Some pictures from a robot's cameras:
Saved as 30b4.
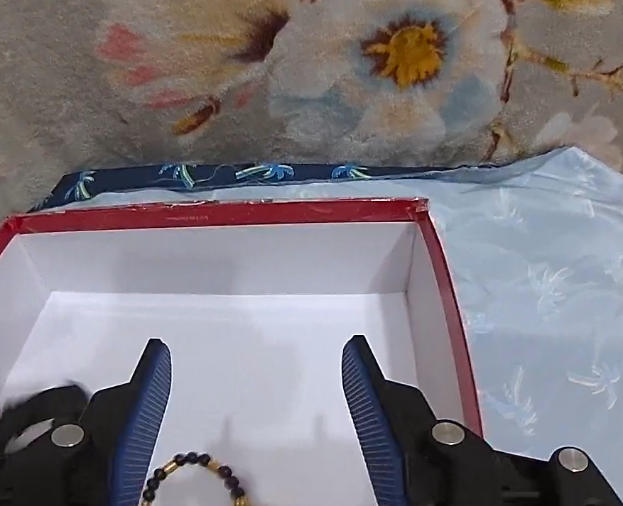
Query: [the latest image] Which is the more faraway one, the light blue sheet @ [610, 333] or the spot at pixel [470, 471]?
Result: The light blue sheet @ [610, 333].
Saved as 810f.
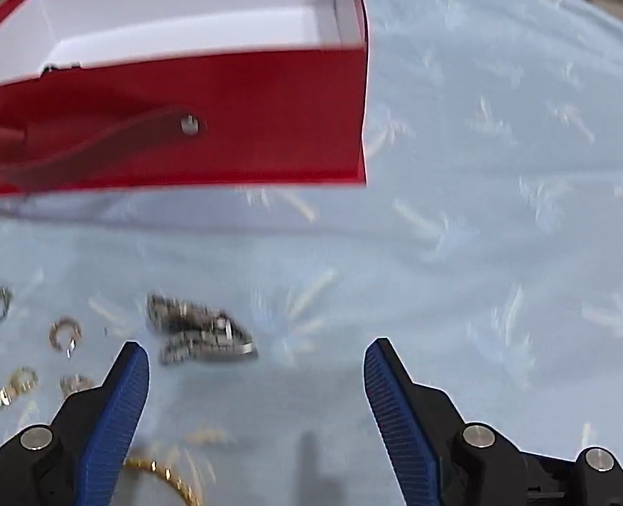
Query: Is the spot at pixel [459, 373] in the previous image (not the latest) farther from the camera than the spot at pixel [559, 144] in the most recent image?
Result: No.
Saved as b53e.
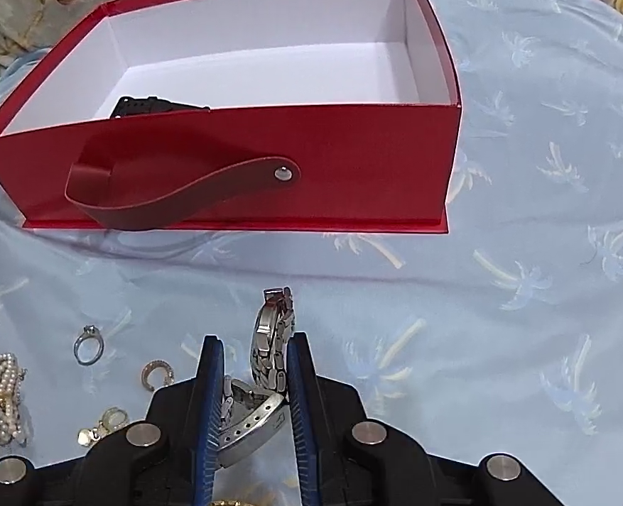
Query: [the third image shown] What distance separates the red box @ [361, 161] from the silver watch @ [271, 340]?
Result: Around 5.5 inches.
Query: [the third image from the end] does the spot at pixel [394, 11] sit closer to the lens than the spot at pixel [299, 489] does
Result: No.
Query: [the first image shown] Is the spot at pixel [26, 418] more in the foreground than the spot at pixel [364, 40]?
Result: Yes.
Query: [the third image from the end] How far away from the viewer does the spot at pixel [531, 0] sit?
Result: Around 11.4 inches.
